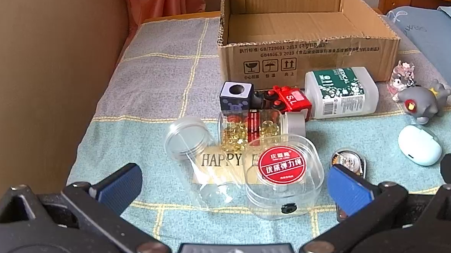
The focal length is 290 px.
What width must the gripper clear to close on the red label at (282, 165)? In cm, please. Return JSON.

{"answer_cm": 4}

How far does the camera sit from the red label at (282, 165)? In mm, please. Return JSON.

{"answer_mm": 256}

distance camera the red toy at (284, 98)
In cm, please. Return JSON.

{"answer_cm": 35}

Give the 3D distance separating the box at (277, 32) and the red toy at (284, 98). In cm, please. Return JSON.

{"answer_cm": 19}

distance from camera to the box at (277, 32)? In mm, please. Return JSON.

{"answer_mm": 495}

